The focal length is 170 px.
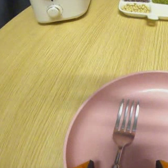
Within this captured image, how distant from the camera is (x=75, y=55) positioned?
0.305m

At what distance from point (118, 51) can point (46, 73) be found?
13.3 cm

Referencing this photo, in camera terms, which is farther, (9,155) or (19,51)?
(19,51)

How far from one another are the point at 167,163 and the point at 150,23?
34.1 cm

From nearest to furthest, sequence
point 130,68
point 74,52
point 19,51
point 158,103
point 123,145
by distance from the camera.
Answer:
point 123,145, point 158,103, point 130,68, point 74,52, point 19,51

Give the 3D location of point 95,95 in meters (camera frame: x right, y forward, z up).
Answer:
(0.013, 0.199, -0.015)

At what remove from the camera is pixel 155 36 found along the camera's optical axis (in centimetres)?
31.1

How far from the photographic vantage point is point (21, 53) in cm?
34.5

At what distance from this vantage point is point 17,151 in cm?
20.9

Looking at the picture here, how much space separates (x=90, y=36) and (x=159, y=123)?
23.8cm

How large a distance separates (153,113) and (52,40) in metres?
0.263

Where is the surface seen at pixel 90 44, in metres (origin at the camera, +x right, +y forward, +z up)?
(0.011, 0.321, 0.086)

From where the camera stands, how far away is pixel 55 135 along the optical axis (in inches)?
8.38

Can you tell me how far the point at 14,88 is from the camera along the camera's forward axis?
28.4 cm

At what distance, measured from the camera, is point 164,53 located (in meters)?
0.274

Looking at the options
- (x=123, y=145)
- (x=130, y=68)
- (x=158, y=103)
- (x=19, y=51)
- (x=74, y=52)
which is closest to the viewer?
(x=123, y=145)

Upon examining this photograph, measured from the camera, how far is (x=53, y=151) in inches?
7.84

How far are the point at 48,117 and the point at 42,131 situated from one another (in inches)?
0.97

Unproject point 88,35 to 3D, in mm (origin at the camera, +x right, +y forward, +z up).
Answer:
(6, 343, 115)

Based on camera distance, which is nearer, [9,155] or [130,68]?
[9,155]

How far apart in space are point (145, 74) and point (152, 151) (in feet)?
0.361

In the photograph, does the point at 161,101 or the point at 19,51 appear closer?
the point at 161,101

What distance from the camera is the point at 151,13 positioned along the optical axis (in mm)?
343
